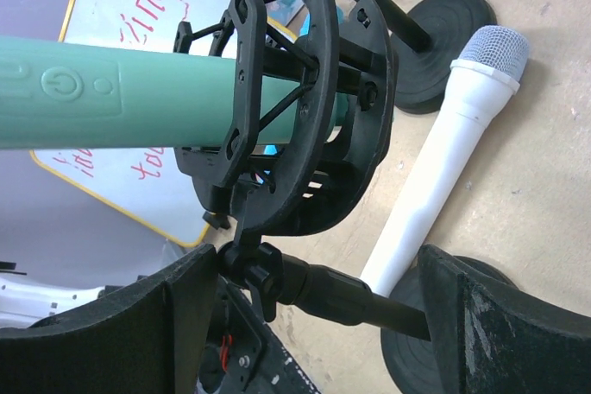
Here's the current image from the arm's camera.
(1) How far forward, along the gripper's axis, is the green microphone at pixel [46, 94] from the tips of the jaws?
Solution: 1.0 centimeters.
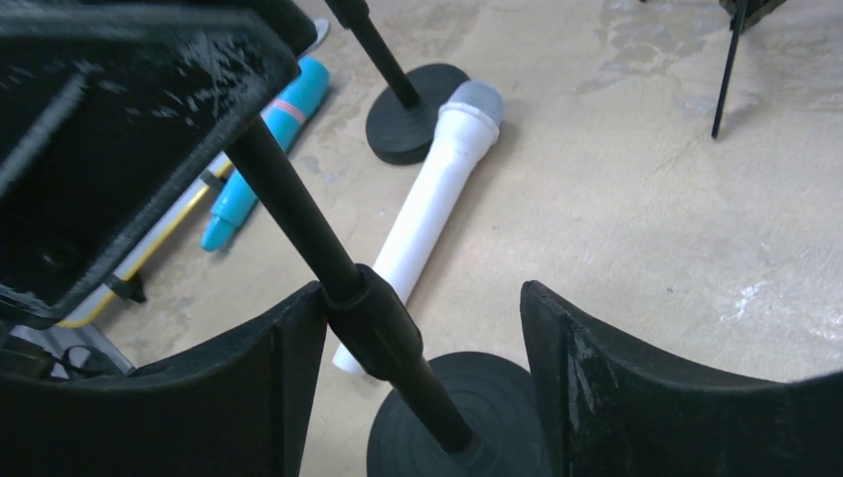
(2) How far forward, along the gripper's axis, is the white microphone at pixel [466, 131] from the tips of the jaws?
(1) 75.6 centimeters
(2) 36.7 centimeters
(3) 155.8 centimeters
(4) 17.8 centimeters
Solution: (4)
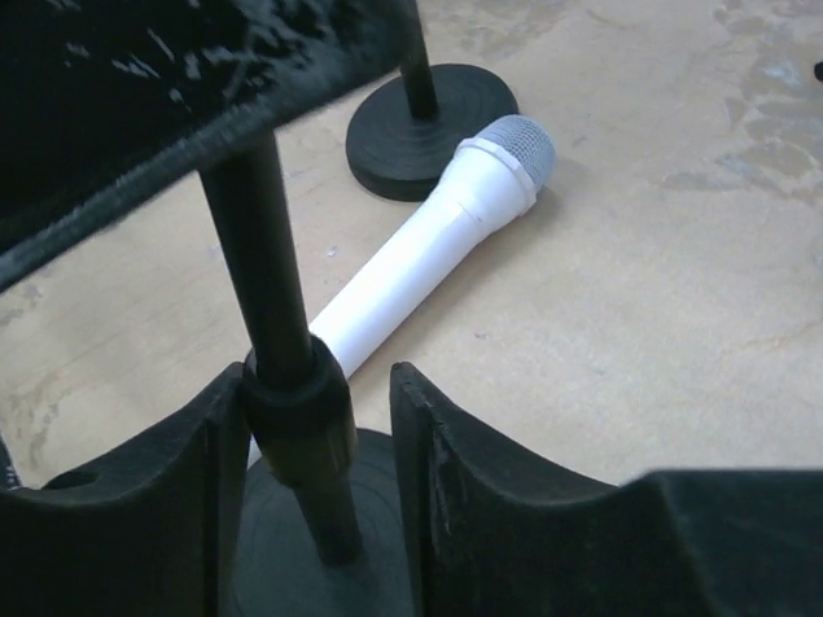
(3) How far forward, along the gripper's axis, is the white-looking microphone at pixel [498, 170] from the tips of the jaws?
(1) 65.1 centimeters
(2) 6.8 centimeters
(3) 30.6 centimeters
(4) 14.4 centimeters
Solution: (4)
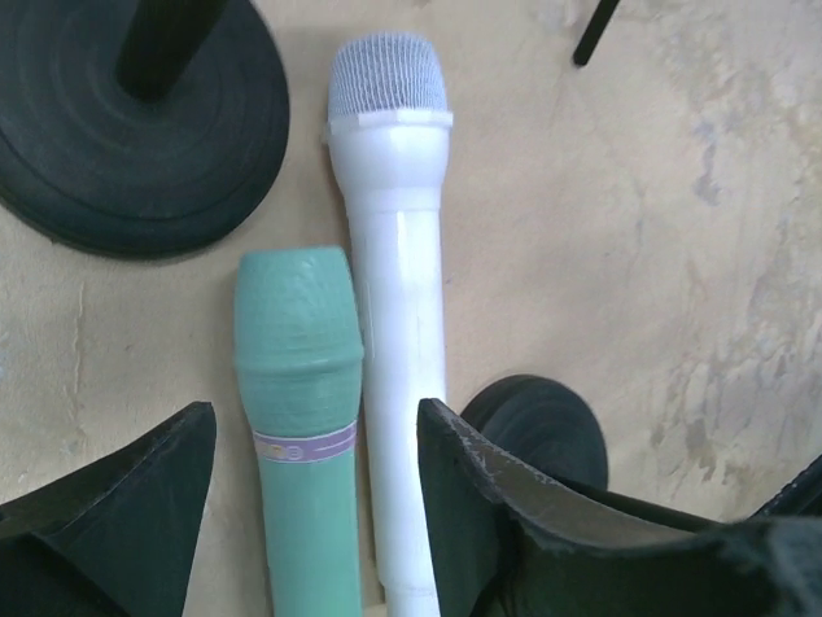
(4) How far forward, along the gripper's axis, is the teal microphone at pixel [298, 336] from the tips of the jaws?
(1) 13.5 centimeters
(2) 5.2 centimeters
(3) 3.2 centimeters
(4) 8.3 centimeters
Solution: (3)
